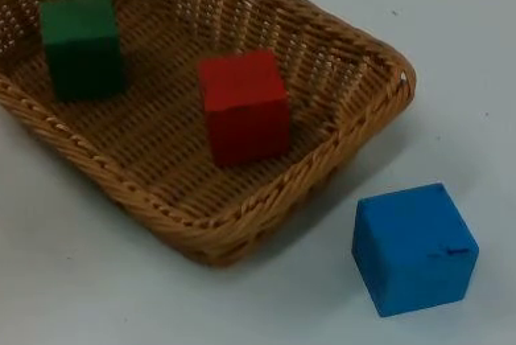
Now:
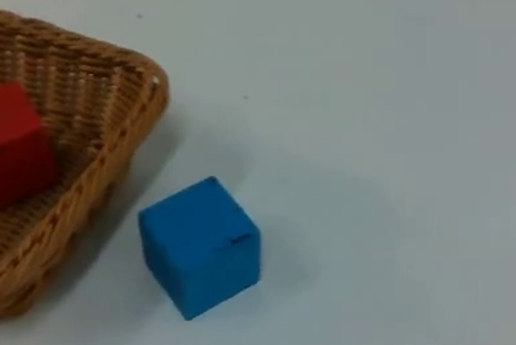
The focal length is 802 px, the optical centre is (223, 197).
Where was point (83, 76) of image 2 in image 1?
[331, 59]
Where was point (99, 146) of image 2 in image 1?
[331, 129]
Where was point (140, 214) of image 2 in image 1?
[360, 203]
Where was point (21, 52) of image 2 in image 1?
[278, 25]
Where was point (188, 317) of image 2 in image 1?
[382, 314]
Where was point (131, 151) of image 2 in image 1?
[366, 139]
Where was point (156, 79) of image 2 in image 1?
[404, 76]
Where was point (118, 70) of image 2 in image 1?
[367, 60]
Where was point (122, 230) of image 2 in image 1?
[334, 214]
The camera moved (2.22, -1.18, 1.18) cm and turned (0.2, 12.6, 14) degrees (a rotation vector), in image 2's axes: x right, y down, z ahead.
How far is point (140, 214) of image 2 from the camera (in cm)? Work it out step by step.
Match in image 1: (360, 203)
Lens distortion: small
Without the rotation = (360, 203) rotated by (-0.2, -12.6, -14) degrees = (182, 194)
Disparity in x = 182 - 140 = 42 px
Pixels from centre = 182 - 223 = -41 px
Depth = (focal length * move right - pixels from centre * move ahead) / disparity = (802 * 2.22 - (-41) * 1.18) / 42 = (1780.44 - (-48.38)) / 42 = 1828.82 / 42 = 43.5 cm
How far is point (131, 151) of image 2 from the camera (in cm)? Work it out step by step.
Match in image 1: (366, 139)
Lens distortion: small
Without the rotation = (366, 139) rotated by (-0.2, -12.6, -14) degrees = (172, 131)
Disparity in x = 172 - 131 = 41 px
Pixels from centre = 172 - 223 = -51 px
Depth = (focal length * move right - pixels from centre * move ahead) / disparity = (802 * 2.22 - (-51) * 1.18) / 41 = (1780.44 - (-60.18)) / 41 = 1840.62 / 41 = 44.9 cm
